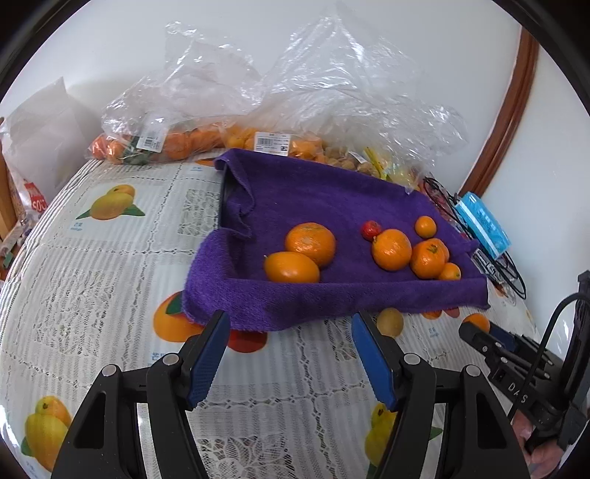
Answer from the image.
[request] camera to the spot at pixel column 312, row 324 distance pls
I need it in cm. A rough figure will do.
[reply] About 17 cm.
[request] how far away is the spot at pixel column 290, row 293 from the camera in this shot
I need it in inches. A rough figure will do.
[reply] About 5 in.
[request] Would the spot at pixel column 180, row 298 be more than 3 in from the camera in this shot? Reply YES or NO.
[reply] YES.
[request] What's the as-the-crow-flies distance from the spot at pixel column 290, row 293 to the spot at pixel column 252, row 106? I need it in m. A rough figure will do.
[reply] About 0.20 m.
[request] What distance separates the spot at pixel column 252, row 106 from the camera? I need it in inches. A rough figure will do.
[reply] About 8 in.
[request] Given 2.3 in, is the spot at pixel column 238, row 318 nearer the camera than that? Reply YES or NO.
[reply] NO.
